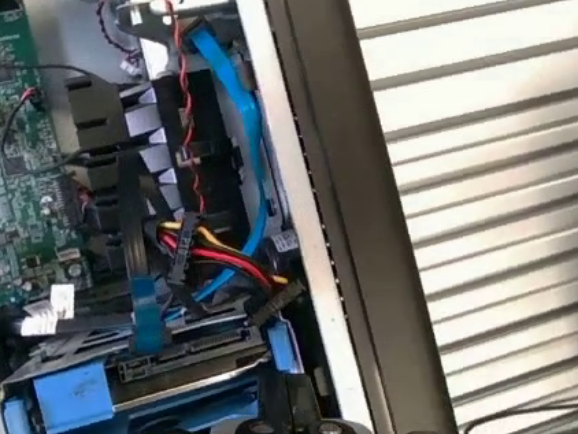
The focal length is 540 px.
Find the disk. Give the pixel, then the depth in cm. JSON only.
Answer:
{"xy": [196, 351], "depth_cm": 21.2}

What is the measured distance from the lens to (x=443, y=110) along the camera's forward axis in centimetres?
42.1

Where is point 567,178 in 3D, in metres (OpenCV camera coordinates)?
(0.219, -0.030, 0.444)

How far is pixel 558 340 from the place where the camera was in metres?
0.43

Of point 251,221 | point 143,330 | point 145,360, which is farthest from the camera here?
point 251,221

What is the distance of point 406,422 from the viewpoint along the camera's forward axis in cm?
20.9

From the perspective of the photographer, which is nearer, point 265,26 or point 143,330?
point 143,330

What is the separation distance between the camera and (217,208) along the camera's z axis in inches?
10.32

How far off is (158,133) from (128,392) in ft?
0.41

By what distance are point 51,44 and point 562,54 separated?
38.2 cm

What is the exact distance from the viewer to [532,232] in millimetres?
433

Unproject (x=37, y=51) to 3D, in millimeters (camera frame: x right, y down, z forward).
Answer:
(-161, -106, 336)

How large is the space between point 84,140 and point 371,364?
0.566 ft

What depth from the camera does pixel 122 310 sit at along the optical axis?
27.4 cm

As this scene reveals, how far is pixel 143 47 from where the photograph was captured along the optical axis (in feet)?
0.87

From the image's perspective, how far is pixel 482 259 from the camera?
423 millimetres

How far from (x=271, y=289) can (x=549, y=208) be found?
0.32m

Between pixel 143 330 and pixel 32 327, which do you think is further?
pixel 32 327
